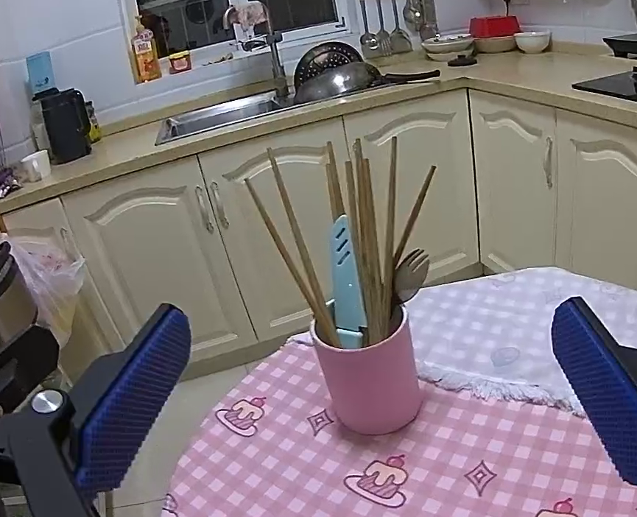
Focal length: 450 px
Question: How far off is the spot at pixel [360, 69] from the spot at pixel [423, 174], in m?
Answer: 0.400 m

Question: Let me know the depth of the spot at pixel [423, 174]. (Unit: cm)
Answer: The spot at pixel [423, 174] sits about 141.7 cm away.

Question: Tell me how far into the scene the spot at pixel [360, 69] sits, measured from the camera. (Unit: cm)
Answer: It's about 136.8 cm away.

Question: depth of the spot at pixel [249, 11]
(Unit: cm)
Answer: About 137.6 cm from the camera.

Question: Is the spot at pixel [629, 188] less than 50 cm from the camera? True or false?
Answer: false

